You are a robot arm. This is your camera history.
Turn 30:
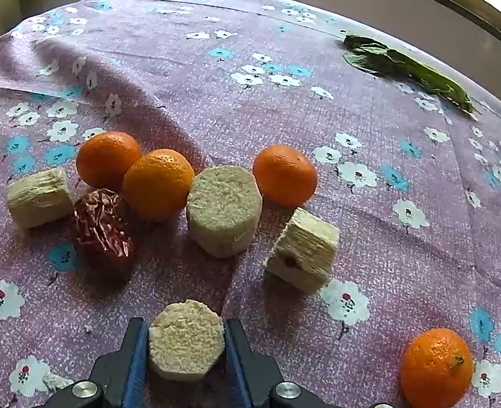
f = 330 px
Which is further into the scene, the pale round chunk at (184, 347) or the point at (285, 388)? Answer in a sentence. It's the pale round chunk at (184, 347).
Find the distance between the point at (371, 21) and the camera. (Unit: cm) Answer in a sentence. I'd estimate 97.0 cm.
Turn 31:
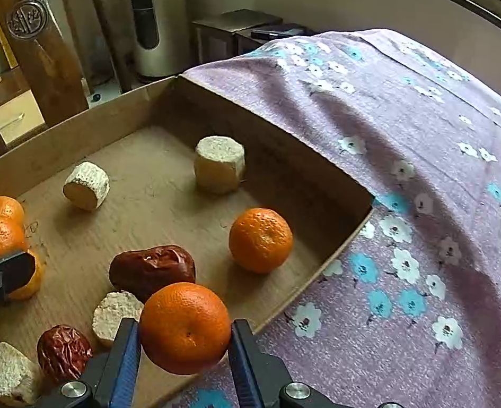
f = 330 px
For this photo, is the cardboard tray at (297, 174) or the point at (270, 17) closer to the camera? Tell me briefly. Going with the cardboard tray at (297, 174).
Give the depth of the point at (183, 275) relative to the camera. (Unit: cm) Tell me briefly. Depth: 16.0 cm.
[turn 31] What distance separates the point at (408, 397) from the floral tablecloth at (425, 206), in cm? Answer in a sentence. The distance is about 14.2 cm.
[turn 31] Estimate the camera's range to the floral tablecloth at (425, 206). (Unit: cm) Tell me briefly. Looks like 23.3 cm.
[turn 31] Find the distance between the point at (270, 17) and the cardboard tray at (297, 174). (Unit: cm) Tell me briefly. Approximately 149.1 cm.
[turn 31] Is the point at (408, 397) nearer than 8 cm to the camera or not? no
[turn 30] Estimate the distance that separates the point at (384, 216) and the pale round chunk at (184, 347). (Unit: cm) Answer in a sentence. It's about 13.9 cm.
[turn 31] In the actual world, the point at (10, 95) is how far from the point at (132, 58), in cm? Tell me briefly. Looks like 84.3 cm.
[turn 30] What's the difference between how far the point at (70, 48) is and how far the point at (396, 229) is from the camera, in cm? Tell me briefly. By about 7.8 cm.
